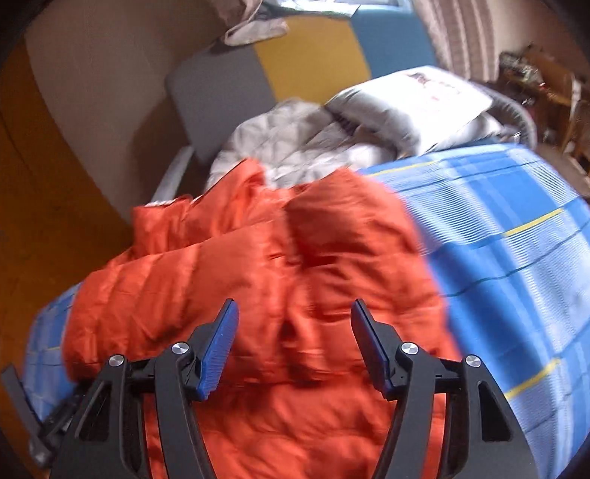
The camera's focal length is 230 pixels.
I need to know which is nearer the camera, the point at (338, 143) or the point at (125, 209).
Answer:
the point at (338, 143)
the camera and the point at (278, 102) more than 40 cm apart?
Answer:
yes
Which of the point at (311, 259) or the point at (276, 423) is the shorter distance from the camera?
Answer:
the point at (276, 423)
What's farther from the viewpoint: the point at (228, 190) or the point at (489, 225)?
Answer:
the point at (228, 190)
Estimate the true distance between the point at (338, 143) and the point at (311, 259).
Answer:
55.8 cm
